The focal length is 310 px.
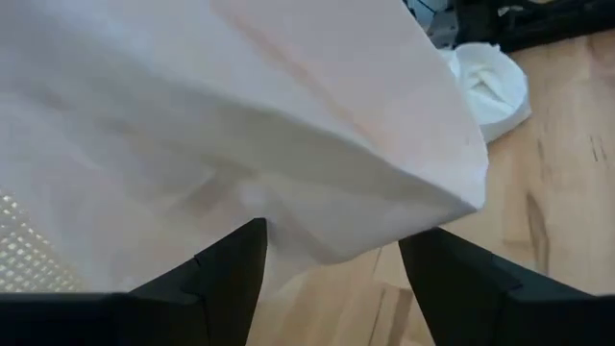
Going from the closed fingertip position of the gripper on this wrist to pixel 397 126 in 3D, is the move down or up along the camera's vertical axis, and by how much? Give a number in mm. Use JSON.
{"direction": "up", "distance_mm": 32}

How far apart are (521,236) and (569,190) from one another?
49 mm

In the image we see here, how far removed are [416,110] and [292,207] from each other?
47mm

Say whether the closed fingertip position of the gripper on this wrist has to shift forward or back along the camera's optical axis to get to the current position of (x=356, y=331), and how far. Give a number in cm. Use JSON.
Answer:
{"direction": "forward", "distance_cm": 9.5}

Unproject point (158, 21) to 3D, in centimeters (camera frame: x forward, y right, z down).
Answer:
(8.7, -4.3, -4.4)

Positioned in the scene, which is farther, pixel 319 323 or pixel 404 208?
pixel 319 323

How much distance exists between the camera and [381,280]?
0.224m

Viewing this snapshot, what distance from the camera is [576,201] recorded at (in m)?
0.200

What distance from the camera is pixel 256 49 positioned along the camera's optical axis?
8.4 centimetres

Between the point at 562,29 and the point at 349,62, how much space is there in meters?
0.382

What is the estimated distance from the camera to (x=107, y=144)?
119mm

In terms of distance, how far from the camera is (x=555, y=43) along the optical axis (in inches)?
13.42

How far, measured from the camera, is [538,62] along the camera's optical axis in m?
0.329

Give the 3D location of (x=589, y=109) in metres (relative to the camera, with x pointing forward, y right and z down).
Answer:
(0.250, 0.227, -0.055)

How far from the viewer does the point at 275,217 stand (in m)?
0.107

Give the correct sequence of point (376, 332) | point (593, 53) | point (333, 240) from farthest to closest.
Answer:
1. point (593, 53)
2. point (376, 332)
3. point (333, 240)

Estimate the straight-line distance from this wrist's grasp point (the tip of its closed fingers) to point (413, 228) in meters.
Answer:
0.030

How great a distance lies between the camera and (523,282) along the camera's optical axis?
6.0 centimetres

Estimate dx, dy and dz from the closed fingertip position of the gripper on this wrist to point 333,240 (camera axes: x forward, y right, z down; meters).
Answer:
(-0.010, -0.002, 0.002)

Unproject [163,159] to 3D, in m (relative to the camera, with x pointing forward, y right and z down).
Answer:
(0.114, -0.054, -0.006)

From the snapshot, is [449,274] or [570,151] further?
[570,151]

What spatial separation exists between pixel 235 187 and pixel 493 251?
0.177m

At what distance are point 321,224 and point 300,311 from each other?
0.164 m

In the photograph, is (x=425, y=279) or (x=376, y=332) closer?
(x=425, y=279)

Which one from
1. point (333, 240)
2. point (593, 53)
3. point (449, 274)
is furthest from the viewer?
point (593, 53)

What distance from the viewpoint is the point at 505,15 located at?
1.207ft

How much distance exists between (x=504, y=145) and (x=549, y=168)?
0.045 m
